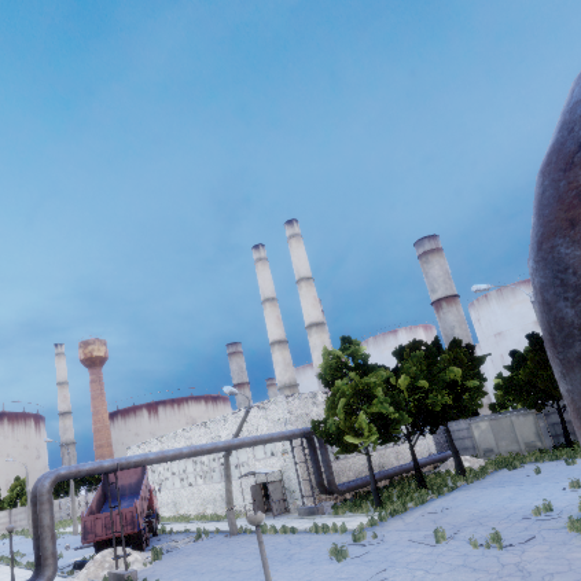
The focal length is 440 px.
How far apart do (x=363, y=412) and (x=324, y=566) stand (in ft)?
40.0

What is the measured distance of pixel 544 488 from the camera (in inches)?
842

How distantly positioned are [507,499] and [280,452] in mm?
14559

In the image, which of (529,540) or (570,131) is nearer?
(570,131)

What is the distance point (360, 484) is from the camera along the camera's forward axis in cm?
2891

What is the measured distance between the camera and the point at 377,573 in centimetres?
1290

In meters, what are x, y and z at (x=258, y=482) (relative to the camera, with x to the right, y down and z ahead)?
(-2.42, 14.48, 31.10)

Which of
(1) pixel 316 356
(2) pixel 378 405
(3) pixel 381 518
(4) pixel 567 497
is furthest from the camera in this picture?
(1) pixel 316 356

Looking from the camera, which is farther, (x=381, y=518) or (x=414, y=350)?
(x=414, y=350)

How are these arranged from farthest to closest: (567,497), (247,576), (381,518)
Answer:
(381,518)
(567,497)
(247,576)

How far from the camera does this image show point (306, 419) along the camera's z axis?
30932 millimetres

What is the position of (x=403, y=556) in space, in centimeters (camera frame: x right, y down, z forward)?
(380, 913, 1421)

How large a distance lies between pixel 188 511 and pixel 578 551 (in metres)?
33.0

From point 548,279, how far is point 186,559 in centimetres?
2379

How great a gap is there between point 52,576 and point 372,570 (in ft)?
39.6

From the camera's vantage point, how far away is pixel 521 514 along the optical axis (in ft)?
56.2

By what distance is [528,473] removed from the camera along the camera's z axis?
26.9 m

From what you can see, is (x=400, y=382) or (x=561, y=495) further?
(x=400, y=382)

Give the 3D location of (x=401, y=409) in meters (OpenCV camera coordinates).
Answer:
(6.52, 7.29, 25.94)

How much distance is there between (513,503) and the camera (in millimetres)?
19349

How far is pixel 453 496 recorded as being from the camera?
77.8 feet

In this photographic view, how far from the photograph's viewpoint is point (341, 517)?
77.6 feet

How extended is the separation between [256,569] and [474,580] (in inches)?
336
